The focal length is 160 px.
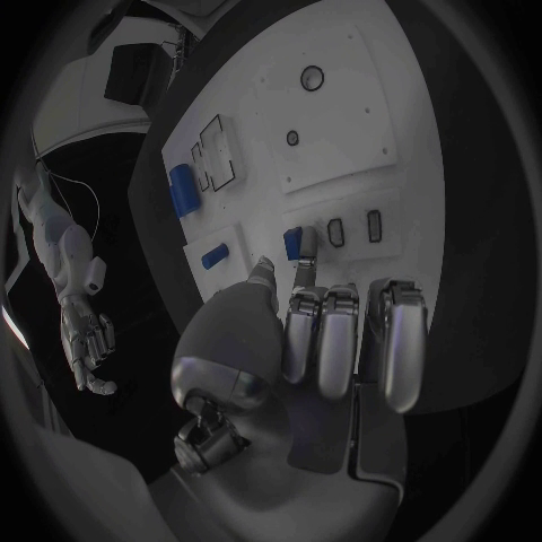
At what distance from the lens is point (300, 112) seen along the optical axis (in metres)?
0.11

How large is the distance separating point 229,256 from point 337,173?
0.16 metres

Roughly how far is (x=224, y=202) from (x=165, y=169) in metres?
0.18

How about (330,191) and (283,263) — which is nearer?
(330,191)

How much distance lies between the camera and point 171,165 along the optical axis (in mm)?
219

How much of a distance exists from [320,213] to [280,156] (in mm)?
60

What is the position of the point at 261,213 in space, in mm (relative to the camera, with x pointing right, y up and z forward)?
(-14, 55, 179)

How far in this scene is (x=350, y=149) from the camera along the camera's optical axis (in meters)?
0.10

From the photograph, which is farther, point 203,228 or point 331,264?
point 203,228

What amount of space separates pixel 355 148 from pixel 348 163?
1.2cm

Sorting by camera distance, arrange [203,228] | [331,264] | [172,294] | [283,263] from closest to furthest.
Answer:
[331,264], [283,263], [203,228], [172,294]

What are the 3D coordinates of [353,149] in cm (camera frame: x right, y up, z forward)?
(6.7, 8.2, 10.3)

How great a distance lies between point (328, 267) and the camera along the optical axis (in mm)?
165

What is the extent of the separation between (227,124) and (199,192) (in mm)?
101

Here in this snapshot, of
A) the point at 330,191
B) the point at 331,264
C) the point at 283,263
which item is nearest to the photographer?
the point at 330,191

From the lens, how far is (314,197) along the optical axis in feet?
0.47

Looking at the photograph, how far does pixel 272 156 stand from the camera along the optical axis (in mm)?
145

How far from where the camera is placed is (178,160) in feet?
0.68

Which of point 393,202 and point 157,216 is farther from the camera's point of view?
point 157,216

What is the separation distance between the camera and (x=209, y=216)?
22.0 cm

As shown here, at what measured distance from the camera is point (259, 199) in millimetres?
172

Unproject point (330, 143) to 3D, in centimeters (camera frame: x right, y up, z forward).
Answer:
(4.9, 8.8, 11.0)

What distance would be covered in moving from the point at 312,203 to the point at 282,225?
0.04 meters
